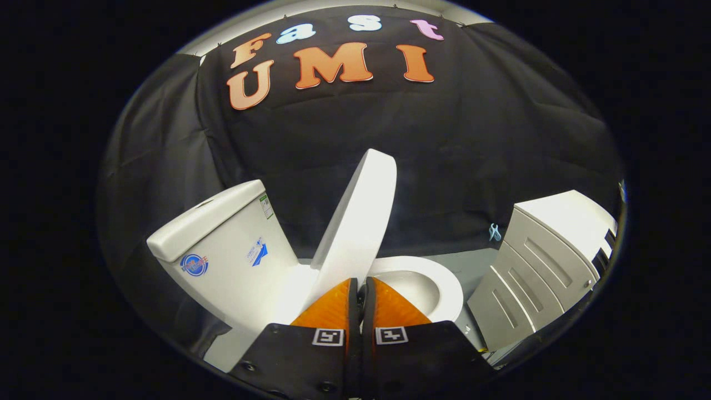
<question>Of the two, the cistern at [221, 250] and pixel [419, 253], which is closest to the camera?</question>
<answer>The cistern at [221, 250].</answer>
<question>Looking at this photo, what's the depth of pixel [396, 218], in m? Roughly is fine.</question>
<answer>Roughly 1.17 meters.</answer>
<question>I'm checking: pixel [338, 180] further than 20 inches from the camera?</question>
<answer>Yes.</answer>
